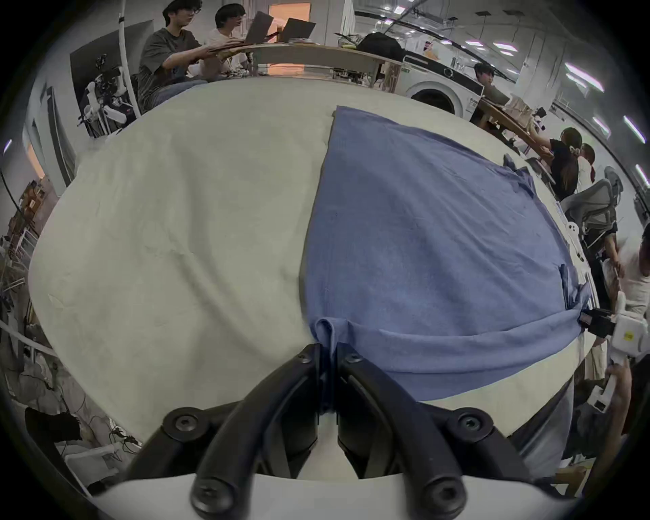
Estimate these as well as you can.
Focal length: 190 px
> Do you think point x=313, y=105 or point x=368, y=125 is closer to the camera?
Pretty sure it's point x=368, y=125.
> How distant is point x=255, y=110 from point x=313, y=105?
About 0.130 m, straight-line.
> What's the depth of point x=477, y=276 in this frame?
The depth is 0.183 m.
> Estimate depth: point x=189, y=132.
0.266 m or so.
